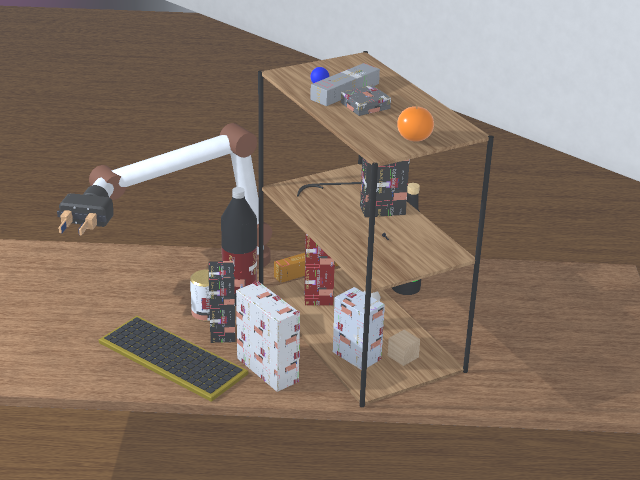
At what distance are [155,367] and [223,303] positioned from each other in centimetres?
21.8

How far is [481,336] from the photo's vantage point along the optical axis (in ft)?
9.428

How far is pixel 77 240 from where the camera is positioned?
4.910 metres

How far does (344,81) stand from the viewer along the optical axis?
8.432 ft

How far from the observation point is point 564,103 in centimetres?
561.6

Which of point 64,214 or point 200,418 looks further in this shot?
point 200,418

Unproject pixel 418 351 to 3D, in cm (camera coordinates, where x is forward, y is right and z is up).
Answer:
(277.0, 23.3, -26.4)

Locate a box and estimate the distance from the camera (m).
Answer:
(222, 301), 2.765 m

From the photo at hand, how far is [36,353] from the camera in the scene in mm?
2772

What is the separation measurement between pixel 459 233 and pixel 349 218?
236.1 centimetres

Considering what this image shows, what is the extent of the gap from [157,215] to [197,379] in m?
2.503

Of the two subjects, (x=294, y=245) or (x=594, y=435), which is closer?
(x=594, y=435)

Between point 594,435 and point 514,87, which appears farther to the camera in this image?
point 514,87

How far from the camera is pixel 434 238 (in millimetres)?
2665

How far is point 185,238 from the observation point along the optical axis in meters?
4.945

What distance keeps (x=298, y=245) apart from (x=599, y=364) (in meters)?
2.277

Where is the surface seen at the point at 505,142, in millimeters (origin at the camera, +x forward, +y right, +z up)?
(5806, 920, 484)

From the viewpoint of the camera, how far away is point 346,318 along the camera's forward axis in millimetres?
2704
